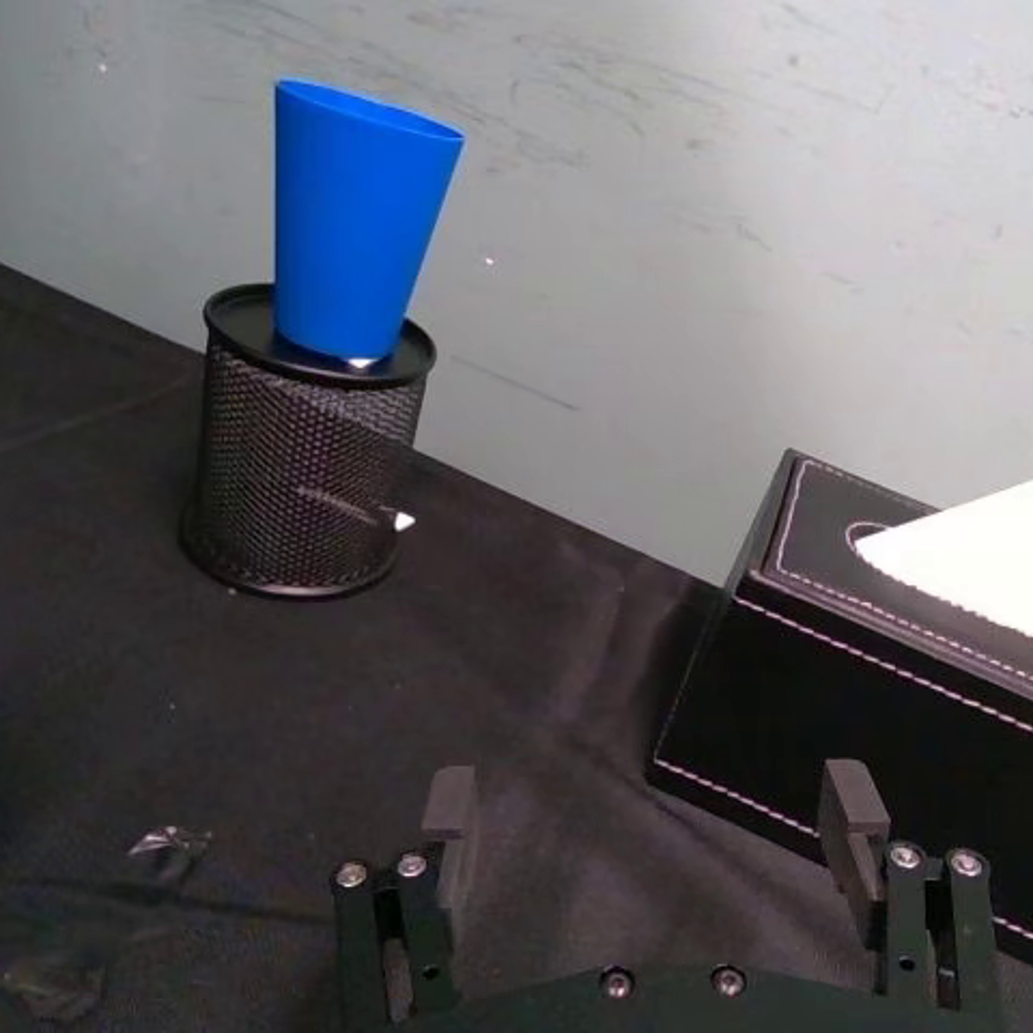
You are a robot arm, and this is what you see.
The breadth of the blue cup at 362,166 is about 5.1 cm.
